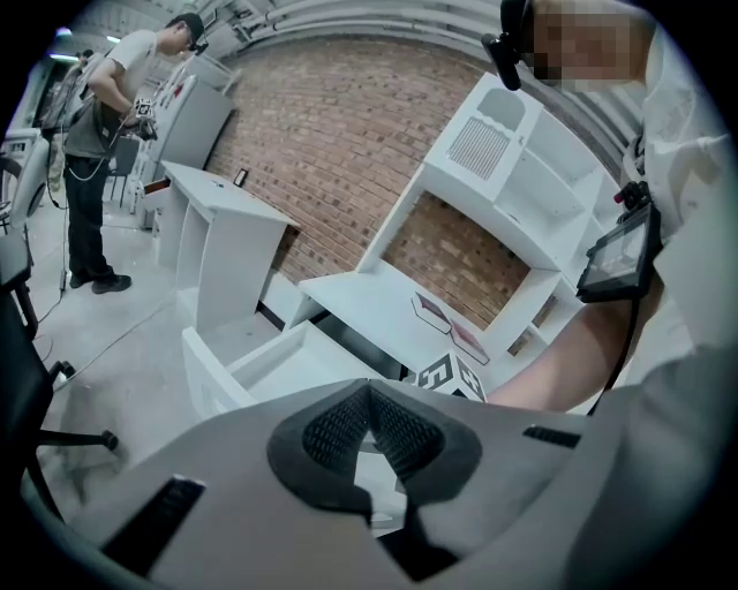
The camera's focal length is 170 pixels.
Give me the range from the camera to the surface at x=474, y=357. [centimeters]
62.3 centimeters
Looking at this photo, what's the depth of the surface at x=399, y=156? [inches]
33.3 inches
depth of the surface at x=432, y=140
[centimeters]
77.2 centimeters
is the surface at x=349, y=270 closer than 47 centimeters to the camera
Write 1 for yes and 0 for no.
0
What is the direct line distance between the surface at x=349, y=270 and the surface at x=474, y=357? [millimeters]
816 millimeters
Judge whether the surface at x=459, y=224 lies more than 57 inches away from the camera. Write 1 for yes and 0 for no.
0
